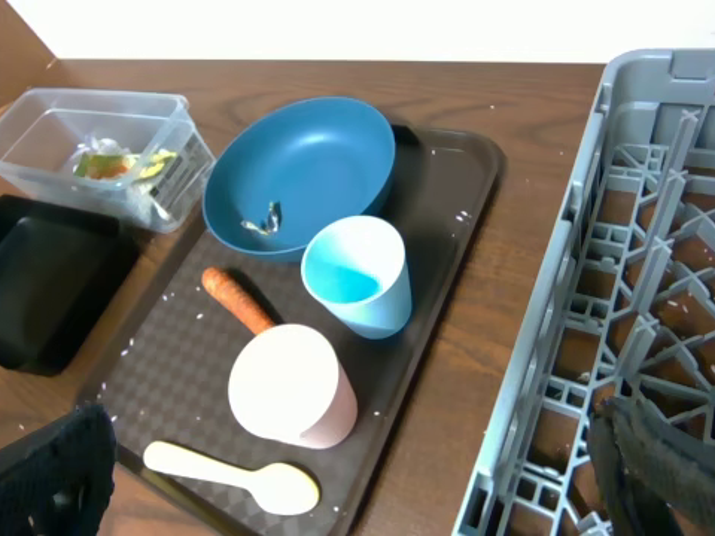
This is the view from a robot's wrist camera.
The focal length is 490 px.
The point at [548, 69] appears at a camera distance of 0.51 meters.
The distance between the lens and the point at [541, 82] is 0.50 meters.
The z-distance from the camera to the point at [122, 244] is 0.52 meters.
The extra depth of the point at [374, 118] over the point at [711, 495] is 0.41 meters.
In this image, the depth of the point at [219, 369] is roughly 0.43 meters.
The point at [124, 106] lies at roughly 0.59 meters from the camera.
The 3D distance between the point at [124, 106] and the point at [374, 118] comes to 0.33 meters.
